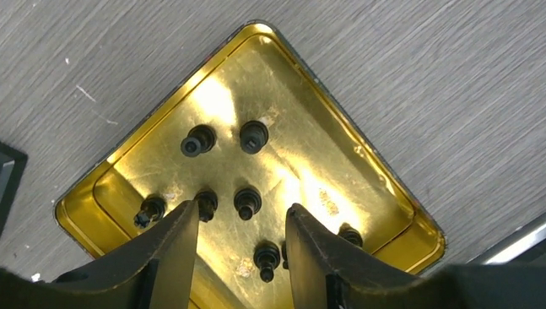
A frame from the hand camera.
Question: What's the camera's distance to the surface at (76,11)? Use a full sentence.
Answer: The surface at (76,11) appears at a camera distance of 238 mm.

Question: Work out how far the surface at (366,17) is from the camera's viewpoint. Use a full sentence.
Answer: The depth of the surface at (366,17) is 240 mm.

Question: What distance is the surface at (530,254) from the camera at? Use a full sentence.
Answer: The z-distance from the camera to the surface at (530,254) is 263 mm.

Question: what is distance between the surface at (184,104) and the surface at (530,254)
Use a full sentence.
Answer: The straight-line distance between the surface at (184,104) and the surface at (530,254) is 261 mm.

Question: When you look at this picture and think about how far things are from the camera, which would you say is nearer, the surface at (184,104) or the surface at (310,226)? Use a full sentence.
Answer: When the surface at (184,104) and the surface at (310,226) are compared by distance to the camera, the closer is the surface at (310,226).

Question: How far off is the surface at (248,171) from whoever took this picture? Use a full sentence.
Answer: In this image, the depth of the surface at (248,171) is roughly 253 mm.

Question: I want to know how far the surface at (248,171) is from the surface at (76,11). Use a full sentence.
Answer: The straight-line distance between the surface at (248,171) and the surface at (76,11) is 158 mm.

